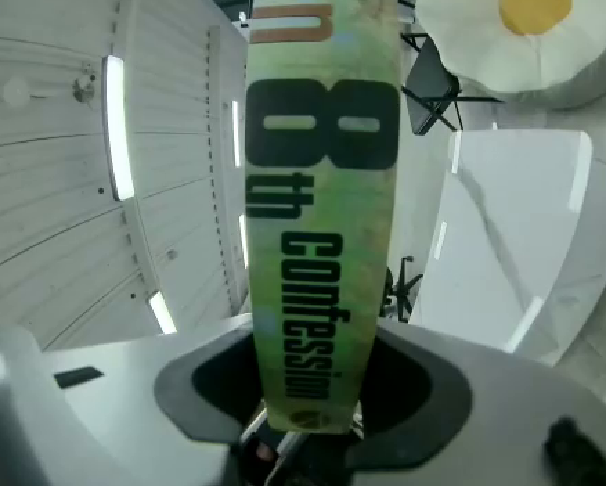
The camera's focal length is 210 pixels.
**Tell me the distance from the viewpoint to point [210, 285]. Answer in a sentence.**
The camera sees point [210, 285] at a depth of 12.8 ft.

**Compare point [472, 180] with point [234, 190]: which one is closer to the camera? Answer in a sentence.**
Of point [472, 180] and point [234, 190], the lower depth value goes to point [472, 180].

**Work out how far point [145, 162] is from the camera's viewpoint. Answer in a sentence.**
In camera coordinates, point [145, 162] has a depth of 6.6 ft.

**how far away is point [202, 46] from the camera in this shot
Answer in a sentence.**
Point [202, 46] appears at a camera distance of 7.8 ft.

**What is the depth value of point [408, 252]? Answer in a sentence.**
From the viewpoint of this photo, point [408, 252] is 6.9 ft away.

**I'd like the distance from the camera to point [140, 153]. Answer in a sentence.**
The camera sees point [140, 153] at a depth of 6.2 ft.

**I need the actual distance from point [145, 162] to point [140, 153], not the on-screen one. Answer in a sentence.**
As the crow flies, point [145, 162] to point [140, 153] is 0.5 ft.

